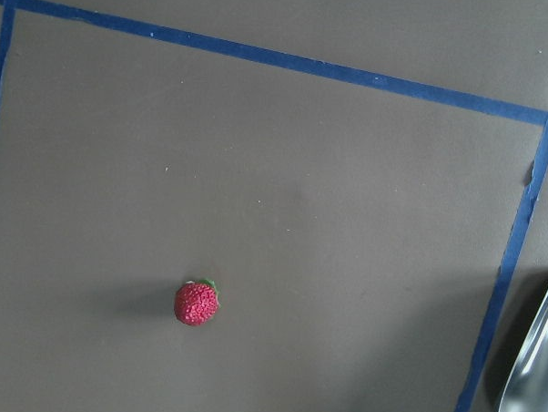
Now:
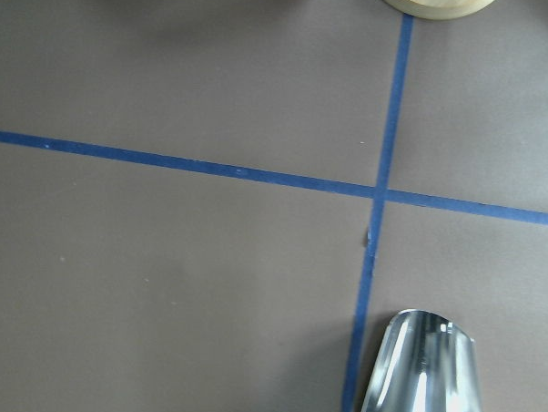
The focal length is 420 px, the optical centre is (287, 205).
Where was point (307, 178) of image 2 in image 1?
[462, 93]
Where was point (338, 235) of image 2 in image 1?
[492, 168]
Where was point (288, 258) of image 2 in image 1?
[426, 191]
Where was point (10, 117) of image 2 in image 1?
out of view
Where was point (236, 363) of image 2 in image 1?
[352, 304]
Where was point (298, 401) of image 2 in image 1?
[419, 354]
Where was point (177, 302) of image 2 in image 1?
[290, 229]
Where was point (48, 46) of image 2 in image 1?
out of view
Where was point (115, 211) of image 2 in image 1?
[226, 118]
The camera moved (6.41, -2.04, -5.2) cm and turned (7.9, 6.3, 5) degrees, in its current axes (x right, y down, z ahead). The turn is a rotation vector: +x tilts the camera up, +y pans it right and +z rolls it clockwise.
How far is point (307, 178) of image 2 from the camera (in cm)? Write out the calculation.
Match in image 1: (462, 93)
Lens distortion: small
Without the rotation = (462, 93) rotated by (-7.9, -6.3, -5) degrees = (399, 144)
Disparity in x = 399 - 307 = 92 px
Pixels from centre = 399 - 287 = 112 px
Depth = (focal length × move right - pixels from centre × move ahead) / disparity = (420 × 6.41 - 112 × (-5.2)) / 92 = (2692.2 - (-582.4)) / 92 = 3274.6 / 92 = 35.6 cm
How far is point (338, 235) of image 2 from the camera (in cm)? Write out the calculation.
Match in image 1: (492, 168)
Lens distortion: small
Without the rotation = (492, 168) rotated by (-7.9, -6.3, -5) degrees = (435, 211)
Disparity in x = 435 - 338 = 97 px
Pixels from centre = 435 - 287 = 148 px
Depth = (focal length × move right - pixels from centre × move ahead) / disparity = (420 × 6.41 - 148 × (-5.2)) / 97 = (2692.2 - (-769.6)) / 97 = 3461.8 / 97 = 35.7 cm
